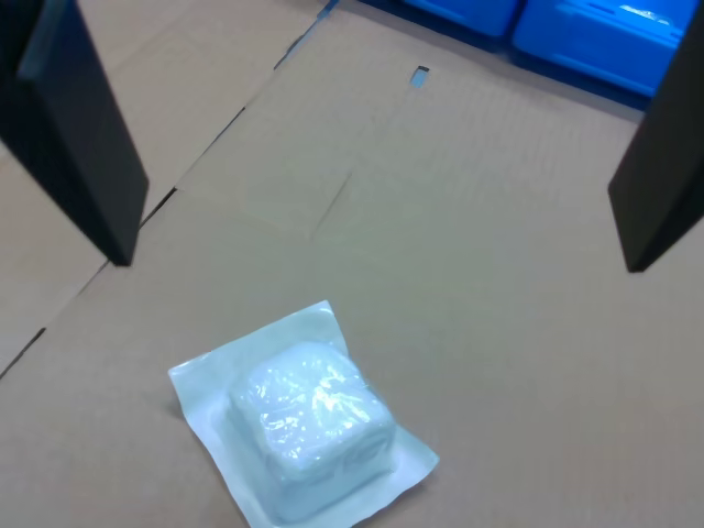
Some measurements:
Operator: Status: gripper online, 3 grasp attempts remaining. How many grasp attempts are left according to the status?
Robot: There are 3 grasp attempts remaining.
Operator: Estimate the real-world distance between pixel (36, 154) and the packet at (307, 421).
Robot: Roughly 15.9 cm
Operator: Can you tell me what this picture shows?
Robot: A shiny, pale sealed packet with a bulging middle lies on a brown surface between two dark gripper fingers, with part of something blue at the top right.
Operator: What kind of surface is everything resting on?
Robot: A flat brown surface that looks like cardboard
